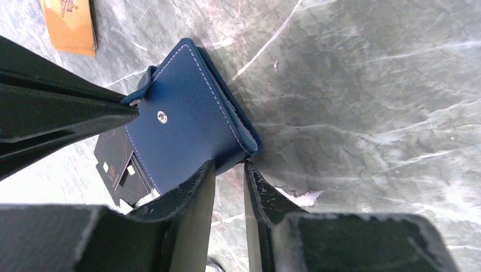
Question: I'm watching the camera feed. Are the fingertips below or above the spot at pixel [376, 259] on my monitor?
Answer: In the image, the fingertips are above the spot at pixel [376, 259].

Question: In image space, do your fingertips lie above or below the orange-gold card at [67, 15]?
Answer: In the picture, the fingertips are below the orange-gold card at [67, 15].

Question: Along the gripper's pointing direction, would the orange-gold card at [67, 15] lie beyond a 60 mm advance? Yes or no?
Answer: Yes.

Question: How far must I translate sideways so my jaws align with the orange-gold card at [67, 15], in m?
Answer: The TCP must translate sideways to align with the orange-gold card at [67, 15], by 0.150 m left.

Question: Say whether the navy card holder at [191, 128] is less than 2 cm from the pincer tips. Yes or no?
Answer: No.

